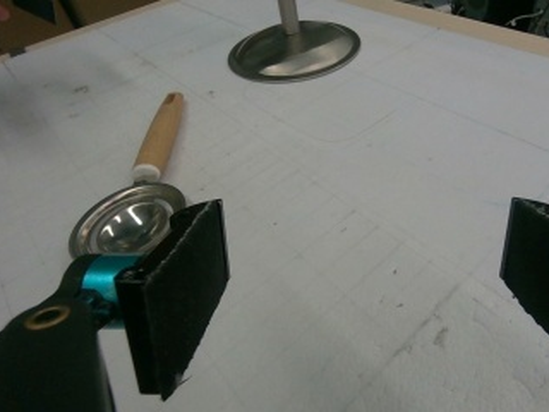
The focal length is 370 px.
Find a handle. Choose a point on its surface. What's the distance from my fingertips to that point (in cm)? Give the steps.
Where the fingertips would meet: at (354, 227), depth ≈ 11.2 cm
Handle: at (160, 133), depth ≈ 29.3 cm
Ahead = object depth - fingertip depth = 29.3 - 11.2 = 18.1 cm
Right of the fingertips ≈ -13.9 cm
Down from the fingertips ≈ -6.4 cm
Distance = sqrt(ahead^2 + right^2 + down^2) = sqrt(18.1^2 + (-13.9)^2 + (-6.4)^2) = 23.7 cm
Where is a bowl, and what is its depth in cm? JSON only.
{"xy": [122, 227], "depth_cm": 23.8}
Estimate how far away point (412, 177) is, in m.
0.252
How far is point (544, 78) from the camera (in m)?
0.323
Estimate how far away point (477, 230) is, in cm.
21.4
